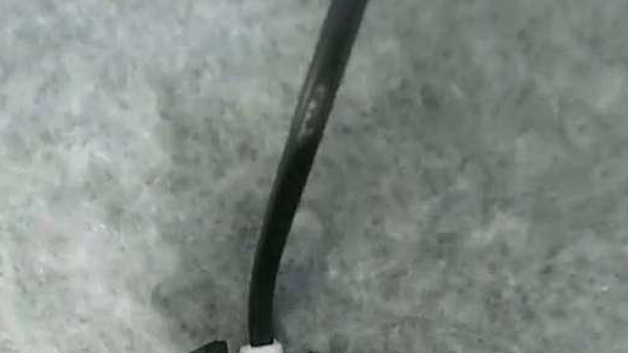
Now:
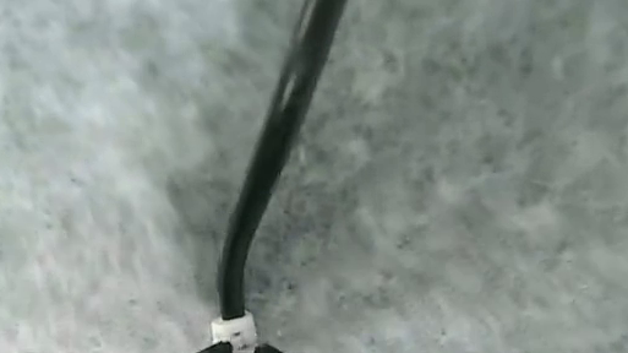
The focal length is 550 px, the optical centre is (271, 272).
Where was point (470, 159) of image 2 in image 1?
[419, 197]
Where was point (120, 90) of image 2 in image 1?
[102, 232]
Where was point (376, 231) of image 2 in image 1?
[358, 289]
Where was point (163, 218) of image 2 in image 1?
[166, 331]
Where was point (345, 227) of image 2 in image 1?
[328, 294]
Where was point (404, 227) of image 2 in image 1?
[384, 278]
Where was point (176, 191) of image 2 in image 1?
[170, 304]
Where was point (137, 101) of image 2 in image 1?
[117, 236]
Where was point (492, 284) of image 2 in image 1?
[500, 312]
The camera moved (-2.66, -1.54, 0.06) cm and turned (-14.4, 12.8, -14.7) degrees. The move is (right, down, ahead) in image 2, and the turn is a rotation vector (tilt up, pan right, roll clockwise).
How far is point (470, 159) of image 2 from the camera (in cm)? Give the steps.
Same point in image 1: (419, 197)
Lens distortion: small
With the camera's turn undone = (419, 197) rotated by (14.4, -12.8, 14.7) degrees = (331, 81)
Parallax in x = 331 - 470 = -139 px
Pixels from centre = 331 - 271 = 60 px
Depth = (focal length * move right - pixels from centre * move ahead) / parallax = (550 * (-2.66) - 60 * 0.06) / (-139) = (-1463 - 3.6) / (-139) = -1466.6 / (-139) = 10.6 cm
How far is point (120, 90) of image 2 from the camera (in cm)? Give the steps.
Same point in image 1: (102, 232)
Lens distortion: small
With the camera's turn undone = (102, 232) rotated by (14.4, -12.8, 14.7) degrees = (-22, 9)
Parallax in x = -22 - 120 = -142 px
Pixels from centre = -22 - 271 = -293 px
Depth = (focal length * move right - pixels from centre * move ahead) / parallax = (550 * (-2.66) - (-293) * 0.06) / (-142) = (-1463 - (-17.58)) / (-142) = -1445.42 / (-142) = 10.2 cm
